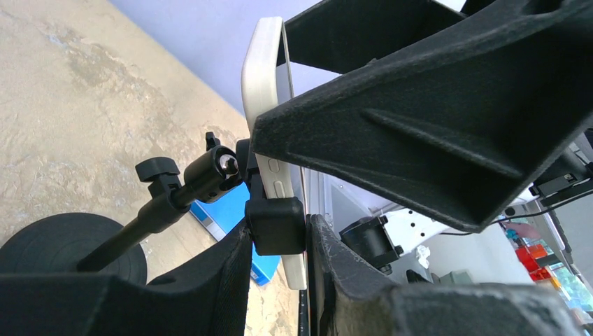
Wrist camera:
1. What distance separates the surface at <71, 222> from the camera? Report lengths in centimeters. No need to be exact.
27 cm
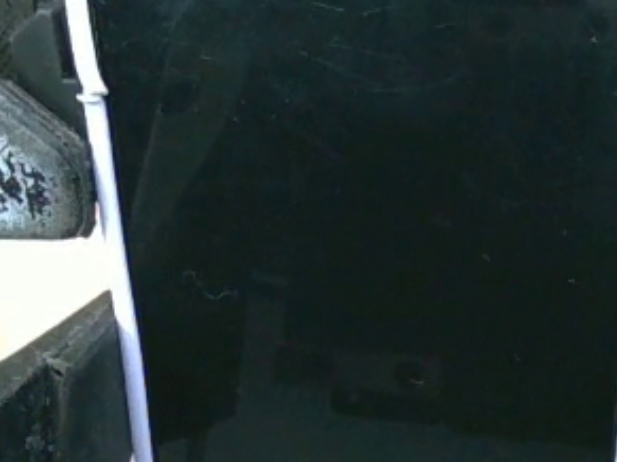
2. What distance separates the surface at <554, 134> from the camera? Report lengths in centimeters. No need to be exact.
11 cm
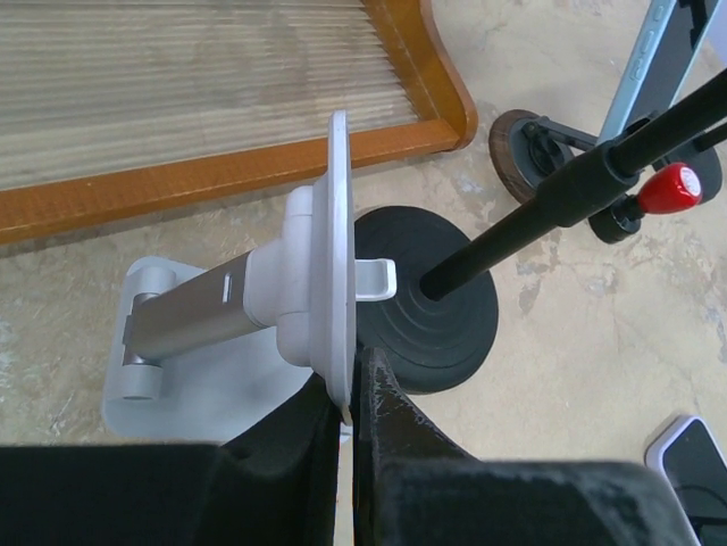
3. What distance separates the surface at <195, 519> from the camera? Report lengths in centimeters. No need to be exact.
3 cm
